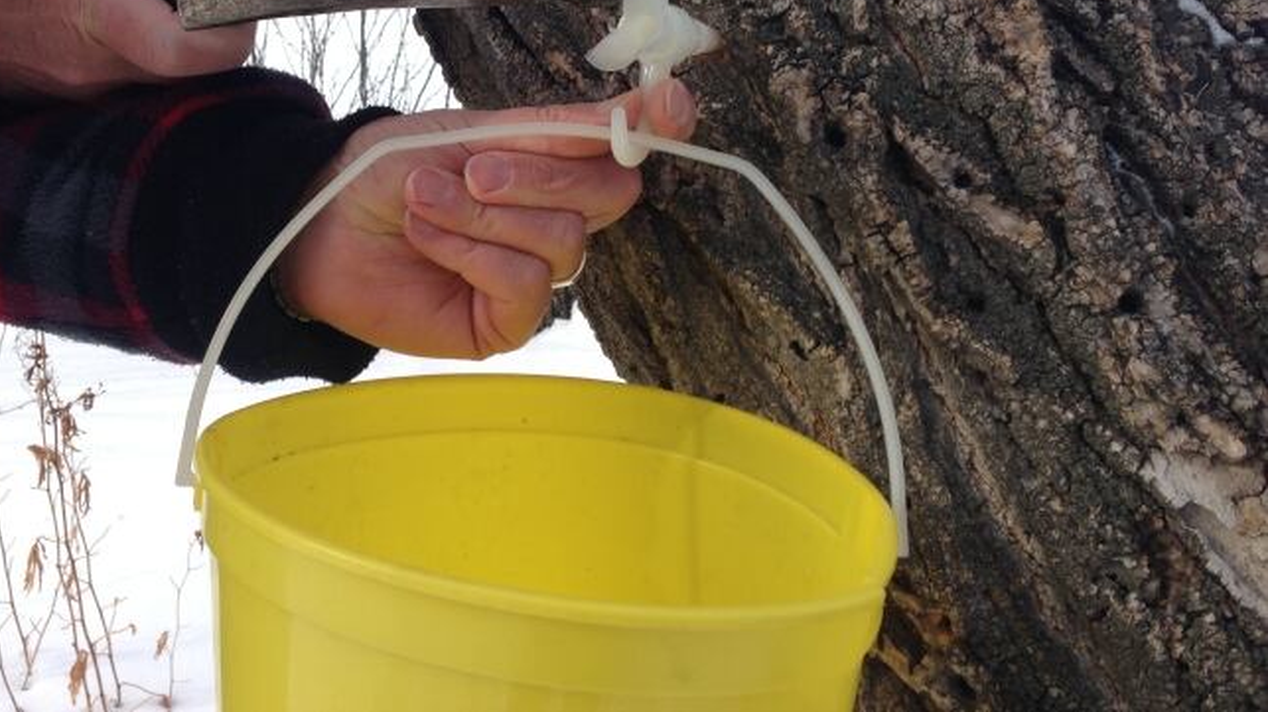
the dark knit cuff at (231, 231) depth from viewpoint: 67.0 centimetres
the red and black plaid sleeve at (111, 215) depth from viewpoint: 70.4 centimetres
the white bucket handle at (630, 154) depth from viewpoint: 61.9 centimetres
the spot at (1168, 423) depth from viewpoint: 65.0 centimetres
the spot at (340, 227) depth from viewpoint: 68.4 centimetres
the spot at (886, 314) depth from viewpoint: 69.0 centimetres
